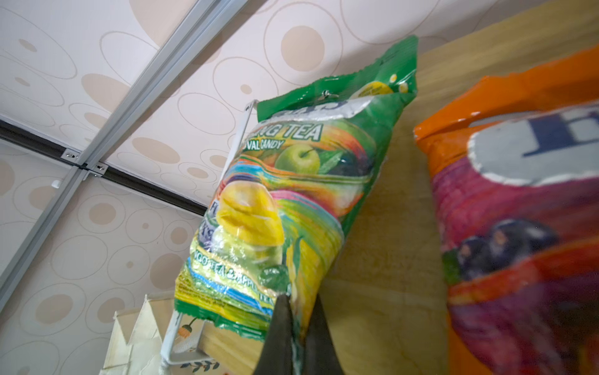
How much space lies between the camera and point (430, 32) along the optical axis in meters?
0.242

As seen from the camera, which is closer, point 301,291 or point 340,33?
point 301,291

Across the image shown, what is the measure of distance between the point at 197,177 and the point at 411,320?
0.652m

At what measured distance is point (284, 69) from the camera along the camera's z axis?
0.302m

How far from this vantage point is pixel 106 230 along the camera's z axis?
1.965ft

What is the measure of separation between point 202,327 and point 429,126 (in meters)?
0.189

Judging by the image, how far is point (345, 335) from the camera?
0.098 meters

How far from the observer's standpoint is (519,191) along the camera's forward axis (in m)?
0.059

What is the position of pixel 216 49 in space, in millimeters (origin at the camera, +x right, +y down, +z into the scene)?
(-114, -174, 285)

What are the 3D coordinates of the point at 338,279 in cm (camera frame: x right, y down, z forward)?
(2.1, 4.6, 11.0)

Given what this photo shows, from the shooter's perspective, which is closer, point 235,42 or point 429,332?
point 429,332

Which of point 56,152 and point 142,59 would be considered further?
point 56,152

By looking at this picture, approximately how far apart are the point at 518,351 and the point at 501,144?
0.180ft

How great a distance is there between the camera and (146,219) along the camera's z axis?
68.3cm

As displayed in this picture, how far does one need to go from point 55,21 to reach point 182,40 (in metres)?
0.187

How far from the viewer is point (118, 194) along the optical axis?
0.635m

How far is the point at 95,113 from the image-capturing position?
0.419 m
